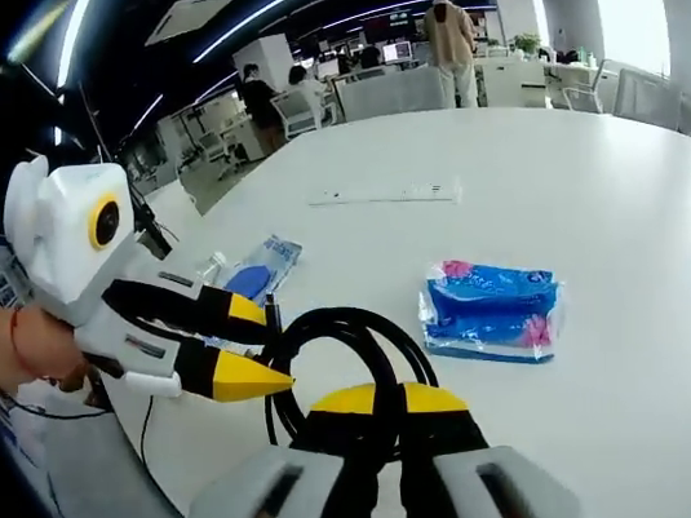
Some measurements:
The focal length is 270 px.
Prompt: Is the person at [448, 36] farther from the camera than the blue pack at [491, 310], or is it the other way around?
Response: the person

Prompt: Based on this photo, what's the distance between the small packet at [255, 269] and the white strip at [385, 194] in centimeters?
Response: roughly 25.8 cm

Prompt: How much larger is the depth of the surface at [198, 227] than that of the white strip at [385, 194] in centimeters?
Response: roughly 24.7 cm

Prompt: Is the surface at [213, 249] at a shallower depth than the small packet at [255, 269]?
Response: no

